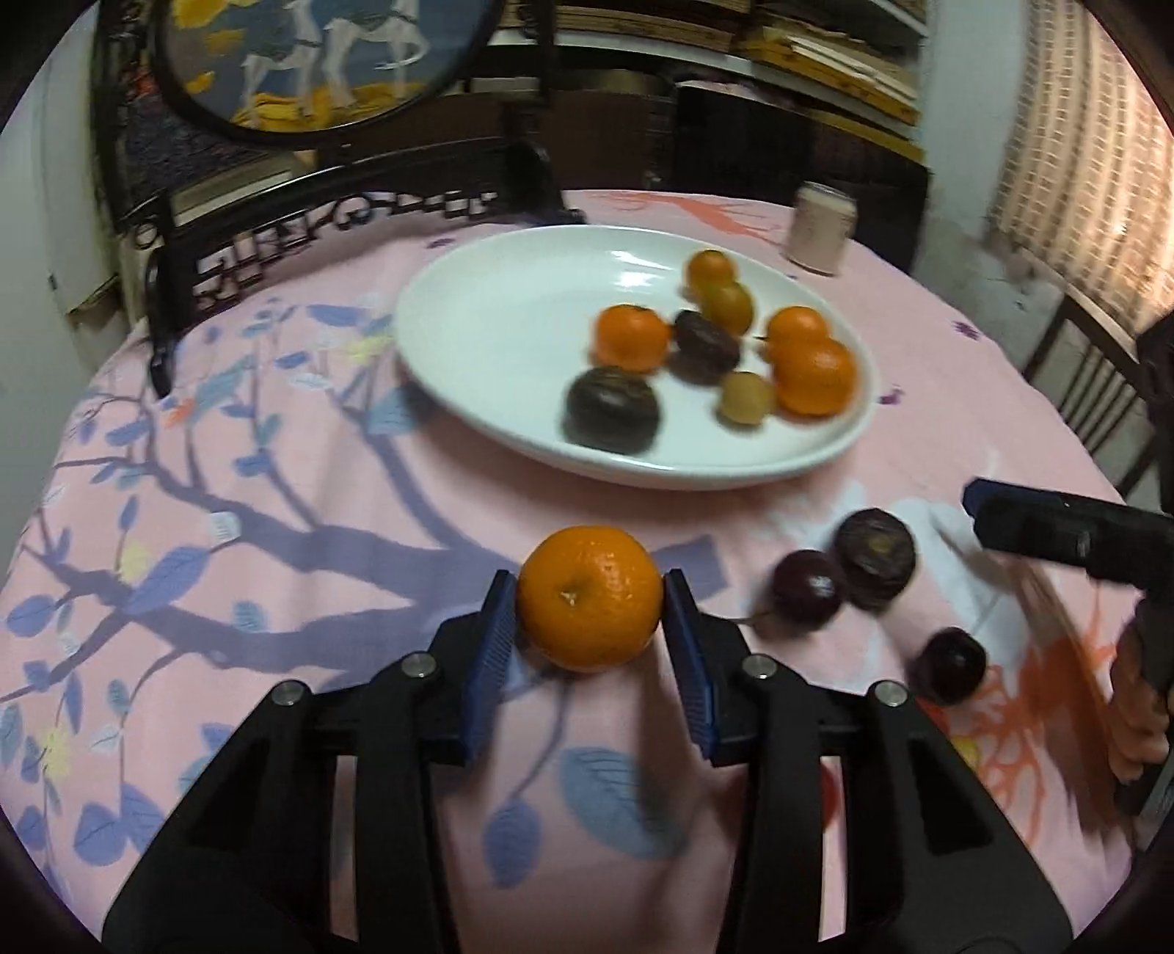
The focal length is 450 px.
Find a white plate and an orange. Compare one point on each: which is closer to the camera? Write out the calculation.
White plate: pixel (485, 309), depth ~ 25.1 cm
Orange: pixel (589, 596), depth ~ 10.7 cm
Comparison: 10.7 < 25.1
Closer to the camera: orange
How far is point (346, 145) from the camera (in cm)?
25.5
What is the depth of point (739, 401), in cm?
18.9
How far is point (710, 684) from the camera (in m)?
0.07
